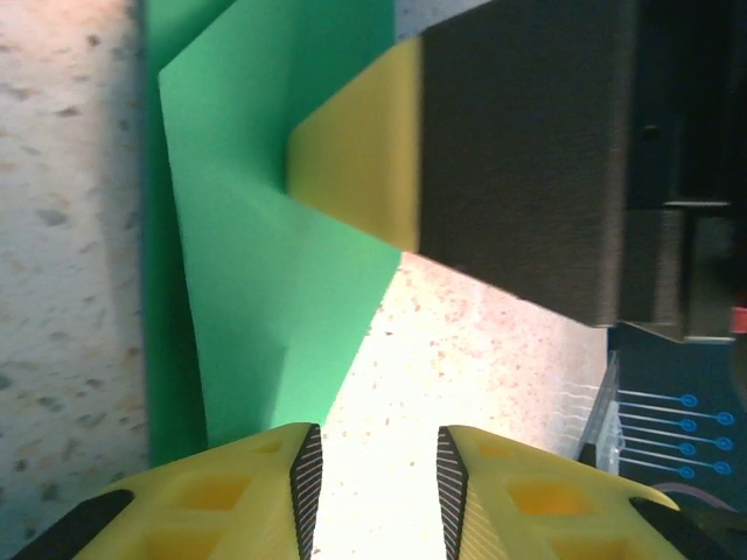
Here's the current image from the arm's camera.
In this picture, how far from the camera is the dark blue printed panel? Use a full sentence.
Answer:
The dark blue printed panel is at a depth of 60.6 centimetres.
